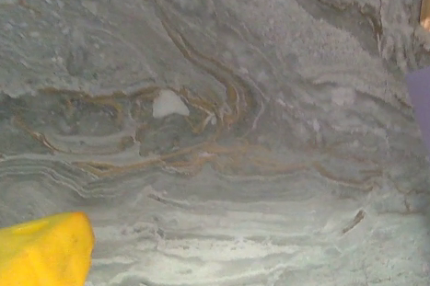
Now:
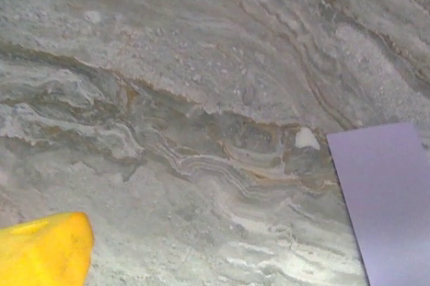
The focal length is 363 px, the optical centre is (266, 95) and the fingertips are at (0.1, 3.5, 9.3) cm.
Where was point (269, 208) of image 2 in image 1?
[120, 205]
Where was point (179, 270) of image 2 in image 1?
out of view
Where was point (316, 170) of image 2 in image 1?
[185, 142]
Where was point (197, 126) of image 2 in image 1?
out of view
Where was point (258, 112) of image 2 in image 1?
[93, 82]
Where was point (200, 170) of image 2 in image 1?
[7, 178]
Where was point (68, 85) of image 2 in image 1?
out of view
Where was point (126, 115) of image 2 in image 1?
out of view
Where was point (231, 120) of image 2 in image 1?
[52, 101]
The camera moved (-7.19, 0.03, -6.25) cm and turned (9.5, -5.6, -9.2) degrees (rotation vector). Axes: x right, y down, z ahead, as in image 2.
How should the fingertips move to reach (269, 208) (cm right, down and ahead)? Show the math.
Same point in image 1: (120, 205)
Lens distortion: small
With the camera's turn undone = (120, 205) rotated by (-9.5, 5.6, 9.2) degrees = (132, 246)
Disparity in x = 132 - 269 = -137 px
Pixels from centre = 132 - 266 = -134 px
Depth = (focal length * move right - pixels from centre * move ahead) / disparity = (363 * (-7.19) - (-134) * (-6.25)) / (-137) = (-2609.97 - 837.5) / (-137) = -3447.47 / (-137) = 25.2 cm
Right of the camera = (x - centre x) * depth / focal length = (269 - 266) * 25.2 / 363 = 0.2 cm
Down from the camera = (y - centre y) * depth / focal length = (208 - 95) * 25.2 / 363 = 7.8 cm
From the fingertips = (right, down, depth) - fingertips = (0.2, 7.8, 25.2) - (0.1, 3.5, 9.3) = (0.1, 4.3, 15.9) cm
Would the fingertips close on that exact spot? no
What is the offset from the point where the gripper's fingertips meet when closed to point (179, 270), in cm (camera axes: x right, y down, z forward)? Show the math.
Same point in image 1: out of view, so can't triangulate
Estimated depth ≈ 21.3 cm
Right of the camera ≈ -5.2 cm
Down from the camera ≈ 10.4 cm
From the fingertips = (right, down, depth) - fingertips = (-5.2, 10.4, 21.3) - (0.1, 3.5, 9.3) = (-5.3, 6.9, 12.0) cm
Would the fingertips close on that exact spot? no
